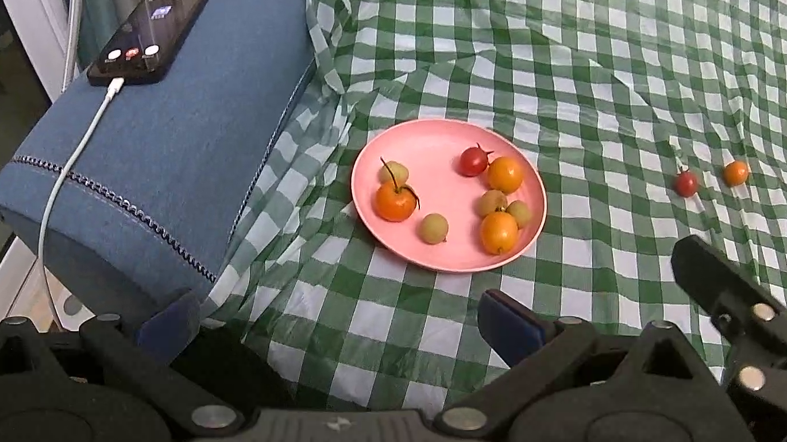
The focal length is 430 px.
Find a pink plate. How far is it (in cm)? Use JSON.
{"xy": [427, 146], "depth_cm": 46.9}
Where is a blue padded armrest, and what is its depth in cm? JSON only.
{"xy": [143, 218], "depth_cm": 26.2}
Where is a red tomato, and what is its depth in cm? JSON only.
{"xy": [472, 164], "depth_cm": 43.2}
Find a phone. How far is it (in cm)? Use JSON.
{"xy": [143, 47], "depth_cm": 33.1}
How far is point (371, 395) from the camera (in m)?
0.310
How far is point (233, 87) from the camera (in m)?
0.365
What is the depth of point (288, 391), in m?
0.320
